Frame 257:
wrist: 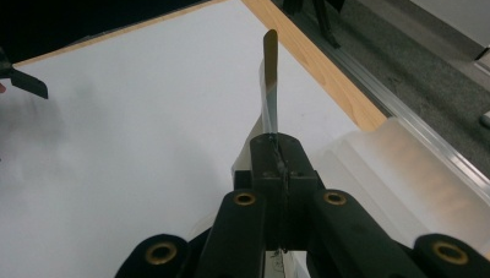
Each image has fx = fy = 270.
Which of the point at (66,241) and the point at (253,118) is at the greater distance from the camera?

The point at (253,118) sits farther back.

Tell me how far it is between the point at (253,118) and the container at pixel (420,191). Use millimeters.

The distance is about 209 millimetres.

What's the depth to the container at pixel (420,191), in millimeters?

256 millimetres from the camera.

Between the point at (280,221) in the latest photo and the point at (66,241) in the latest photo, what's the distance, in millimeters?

Just about 303 millimetres.

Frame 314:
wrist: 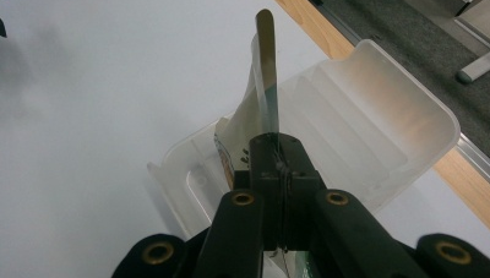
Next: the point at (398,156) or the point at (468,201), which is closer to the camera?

It's the point at (398,156).

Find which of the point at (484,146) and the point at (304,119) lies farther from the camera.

Looks like the point at (484,146).

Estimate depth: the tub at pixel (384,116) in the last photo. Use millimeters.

It's roughly 271 millimetres from the lens.

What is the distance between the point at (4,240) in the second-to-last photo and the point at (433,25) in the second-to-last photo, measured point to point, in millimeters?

Around 1756 millimetres, point to point.

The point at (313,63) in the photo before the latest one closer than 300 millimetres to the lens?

nope

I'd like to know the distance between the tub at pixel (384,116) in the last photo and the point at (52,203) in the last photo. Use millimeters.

About 353 millimetres, straight-line.

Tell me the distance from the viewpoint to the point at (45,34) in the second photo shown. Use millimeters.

About 365 millimetres from the camera.

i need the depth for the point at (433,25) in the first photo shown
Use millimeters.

That's 1340 millimetres.

